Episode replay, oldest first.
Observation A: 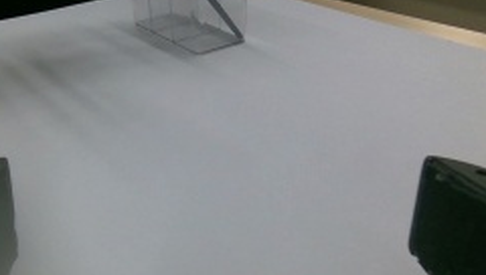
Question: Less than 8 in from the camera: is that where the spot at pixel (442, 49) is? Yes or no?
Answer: no

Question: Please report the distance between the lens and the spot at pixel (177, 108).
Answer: about 12.6 in

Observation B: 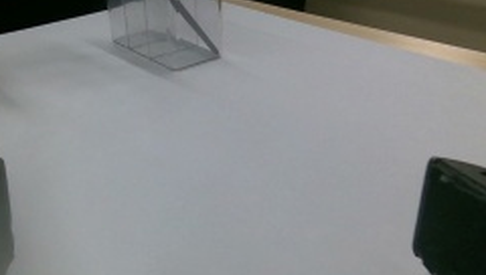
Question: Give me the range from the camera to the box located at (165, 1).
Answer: about 14.7 in

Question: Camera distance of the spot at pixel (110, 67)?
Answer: about 16.3 in

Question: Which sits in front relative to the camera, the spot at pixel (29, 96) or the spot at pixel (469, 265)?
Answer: the spot at pixel (469, 265)

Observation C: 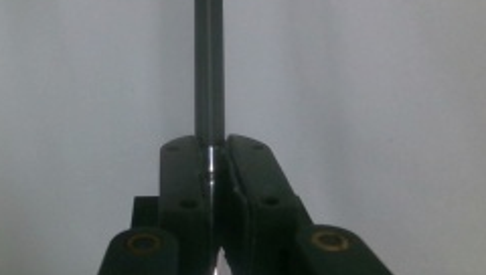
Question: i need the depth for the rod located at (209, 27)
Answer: about 3.6 in

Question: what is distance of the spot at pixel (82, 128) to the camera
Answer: about 6.6 in

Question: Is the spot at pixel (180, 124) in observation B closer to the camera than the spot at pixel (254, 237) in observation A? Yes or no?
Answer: no

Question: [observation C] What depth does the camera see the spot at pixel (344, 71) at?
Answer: about 6.9 in

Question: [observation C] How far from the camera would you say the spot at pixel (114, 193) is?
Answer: about 6.4 in

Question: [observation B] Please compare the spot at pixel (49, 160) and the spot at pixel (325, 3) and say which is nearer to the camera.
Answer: the spot at pixel (49, 160)

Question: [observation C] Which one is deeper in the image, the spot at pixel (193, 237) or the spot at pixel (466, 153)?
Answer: the spot at pixel (466, 153)

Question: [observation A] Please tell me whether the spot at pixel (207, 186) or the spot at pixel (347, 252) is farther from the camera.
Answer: the spot at pixel (207, 186)

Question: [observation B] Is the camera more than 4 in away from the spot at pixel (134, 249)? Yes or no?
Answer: yes

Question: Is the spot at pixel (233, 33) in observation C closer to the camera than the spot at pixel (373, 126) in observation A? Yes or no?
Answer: yes

